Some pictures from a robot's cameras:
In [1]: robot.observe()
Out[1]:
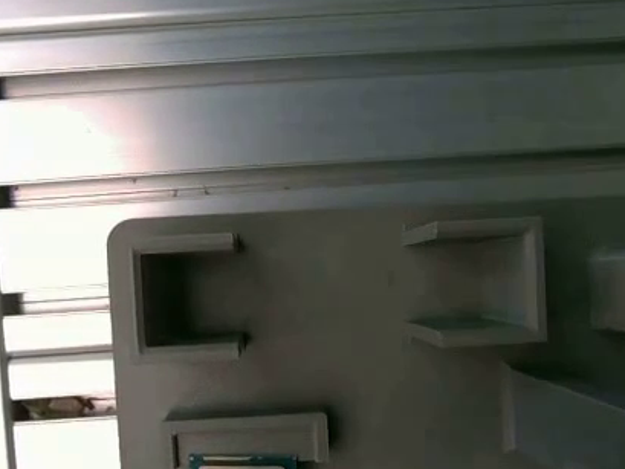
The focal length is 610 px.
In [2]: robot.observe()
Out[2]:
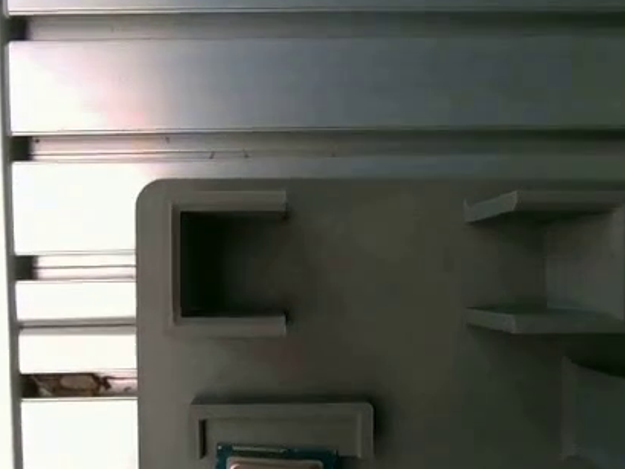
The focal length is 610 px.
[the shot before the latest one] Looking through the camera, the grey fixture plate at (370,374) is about 0.219 meters away.
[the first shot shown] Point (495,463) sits 0.221 meters from the camera.
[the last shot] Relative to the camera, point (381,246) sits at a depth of 0.200 meters.
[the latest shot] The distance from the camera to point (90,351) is 0.198 meters.
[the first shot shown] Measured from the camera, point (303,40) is 0.230 meters away.
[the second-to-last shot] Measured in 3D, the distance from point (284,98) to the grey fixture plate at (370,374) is 0.107 meters.
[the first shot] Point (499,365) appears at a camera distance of 0.223 meters.
